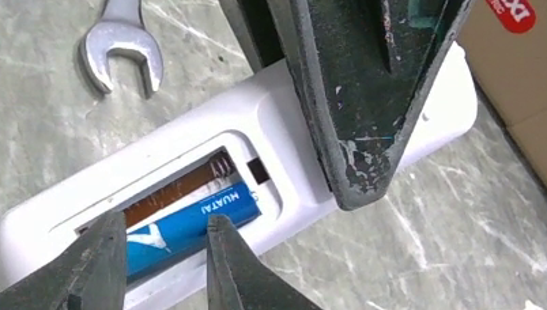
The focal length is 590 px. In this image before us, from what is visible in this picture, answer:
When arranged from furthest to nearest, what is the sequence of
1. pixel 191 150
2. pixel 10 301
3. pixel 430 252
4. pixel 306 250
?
pixel 430 252 → pixel 306 250 → pixel 191 150 → pixel 10 301

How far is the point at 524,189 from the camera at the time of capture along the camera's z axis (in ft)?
1.74

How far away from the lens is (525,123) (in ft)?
1.72

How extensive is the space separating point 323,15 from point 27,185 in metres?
0.18

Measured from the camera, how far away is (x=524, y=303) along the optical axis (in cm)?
46.4

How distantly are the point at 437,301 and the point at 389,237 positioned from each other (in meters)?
0.05

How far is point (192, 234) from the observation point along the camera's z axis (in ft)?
0.49

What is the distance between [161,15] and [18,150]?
0.432 ft

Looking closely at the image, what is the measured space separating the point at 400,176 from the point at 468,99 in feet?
0.86

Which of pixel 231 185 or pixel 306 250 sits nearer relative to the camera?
pixel 231 185

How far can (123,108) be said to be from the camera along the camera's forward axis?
1.027 ft

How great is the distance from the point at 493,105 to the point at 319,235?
25.4 centimetres

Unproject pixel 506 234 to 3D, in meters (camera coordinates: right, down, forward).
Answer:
(0.177, 0.062, 0.487)

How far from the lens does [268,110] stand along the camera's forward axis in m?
0.16

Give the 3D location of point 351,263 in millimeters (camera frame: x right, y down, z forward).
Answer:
(46, 66, 373)

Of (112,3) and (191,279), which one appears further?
(112,3)

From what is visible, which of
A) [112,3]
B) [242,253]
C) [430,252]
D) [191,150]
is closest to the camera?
[242,253]

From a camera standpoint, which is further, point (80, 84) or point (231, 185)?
point (80, 84)

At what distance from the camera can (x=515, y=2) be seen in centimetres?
48.7

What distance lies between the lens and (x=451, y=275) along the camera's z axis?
426 millimetres

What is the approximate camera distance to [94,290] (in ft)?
0.32

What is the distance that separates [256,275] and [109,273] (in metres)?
0.03

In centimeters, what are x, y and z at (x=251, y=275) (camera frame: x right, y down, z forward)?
(-0.4, 2.0, 10.0)
